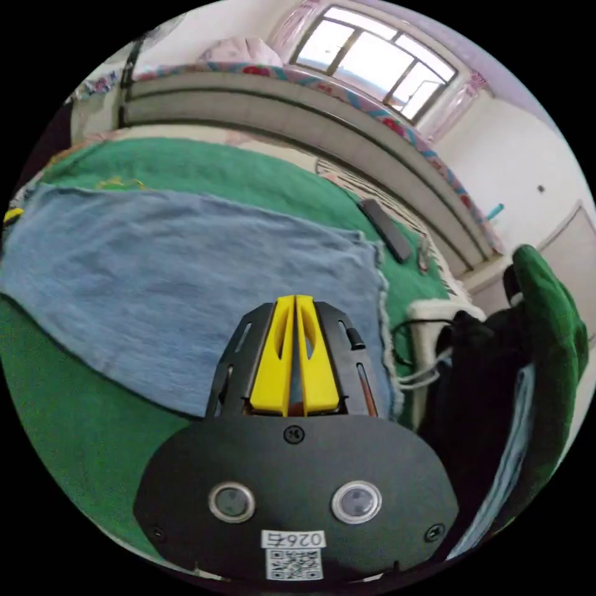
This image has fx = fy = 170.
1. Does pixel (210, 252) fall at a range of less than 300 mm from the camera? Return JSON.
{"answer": true}
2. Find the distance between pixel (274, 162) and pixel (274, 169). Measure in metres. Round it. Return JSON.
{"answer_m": 0.05}
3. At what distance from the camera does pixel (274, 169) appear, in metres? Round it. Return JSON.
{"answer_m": 0.35}
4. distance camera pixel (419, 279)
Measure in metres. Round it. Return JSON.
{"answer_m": 0.41}
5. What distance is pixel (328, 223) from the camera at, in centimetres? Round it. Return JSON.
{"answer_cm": 34}
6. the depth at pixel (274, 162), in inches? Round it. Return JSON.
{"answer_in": 14}
